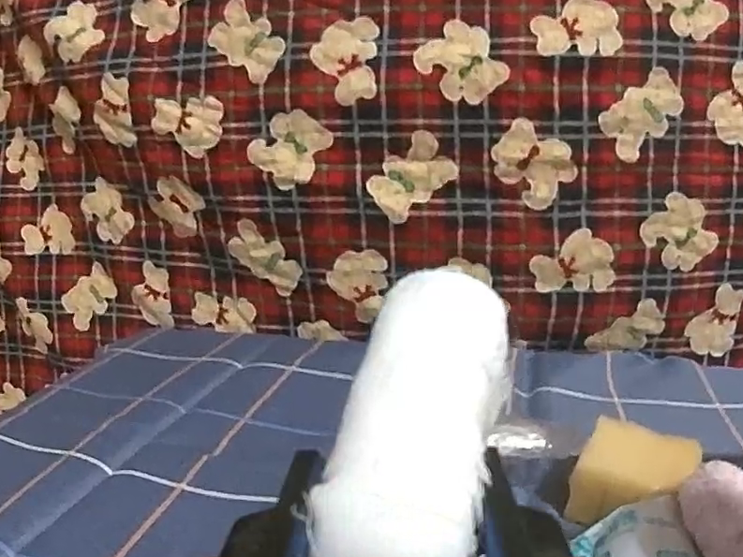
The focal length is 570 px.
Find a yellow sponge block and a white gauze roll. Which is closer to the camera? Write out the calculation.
Yellow sponge block: at (623, 465), depth ≈ 26.2 cm
White gauze roll: at (393, 511), depth ≈ 9.0 cm
Comparison: 9.0 < 26.2
Closer to the camera: white gauze roll
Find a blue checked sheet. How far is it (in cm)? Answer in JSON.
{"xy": [118, 477], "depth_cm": 29.9}
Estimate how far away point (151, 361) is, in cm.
47.6
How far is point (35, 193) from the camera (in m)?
0.565
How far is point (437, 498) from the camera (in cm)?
9.3
